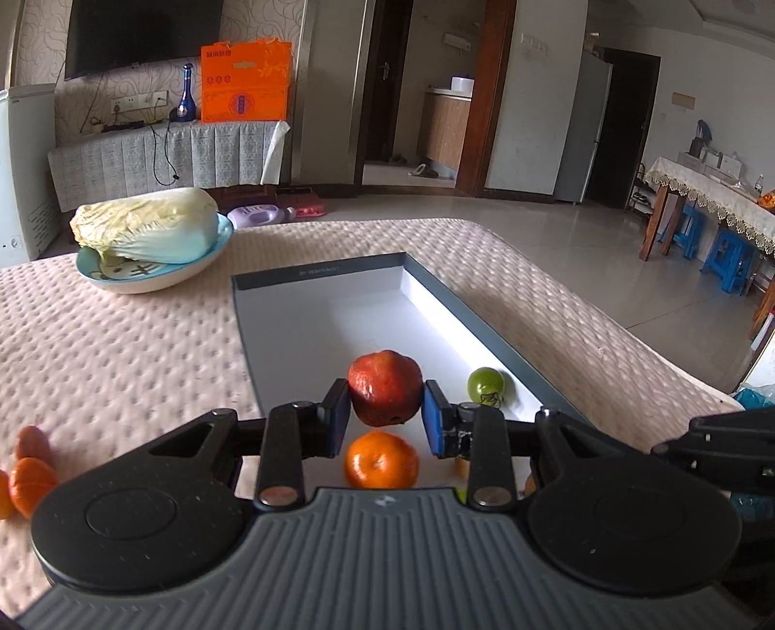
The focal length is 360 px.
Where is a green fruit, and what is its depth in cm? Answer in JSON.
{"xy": [486, 385], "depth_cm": 24.0}
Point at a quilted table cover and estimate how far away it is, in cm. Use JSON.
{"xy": [121, 349], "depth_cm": 24.6}
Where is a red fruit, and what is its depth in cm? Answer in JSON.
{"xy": [384, 387], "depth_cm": 14.1}
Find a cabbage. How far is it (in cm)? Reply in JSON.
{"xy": [149, 225], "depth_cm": 31.6}
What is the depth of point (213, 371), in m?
0.249
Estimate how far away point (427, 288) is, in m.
0.332
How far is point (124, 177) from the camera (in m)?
1.261
